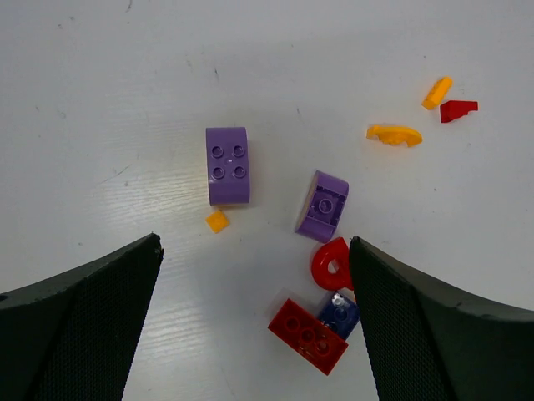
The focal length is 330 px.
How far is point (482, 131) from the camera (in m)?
0.346
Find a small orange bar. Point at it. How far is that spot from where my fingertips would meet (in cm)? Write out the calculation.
Where the fingertips would meet: pixel (252, 241), depth ~ 14.9 cm
Small orange bar: pixel (436, 93), depth ~ 32.6 cm
Ahead = object depth - fingertip depth = 32.6 - 14.9 = 17.7 cm
Right of the fingertips ~ 17.8 cm
Down from the fingertips ~ -12.8 cm
Total distance = sqrt(ahead**2 + right**2 + down**2) = sqrt(17.7**2 + 17.8**2 + (-12.8)**2) = 28.2 cm
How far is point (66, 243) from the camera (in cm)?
28.3
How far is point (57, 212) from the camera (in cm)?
28.4
